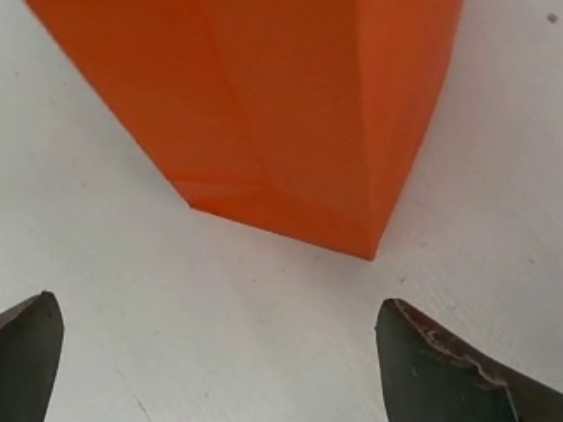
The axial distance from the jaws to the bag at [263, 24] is 8 centimetres.
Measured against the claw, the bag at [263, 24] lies right.
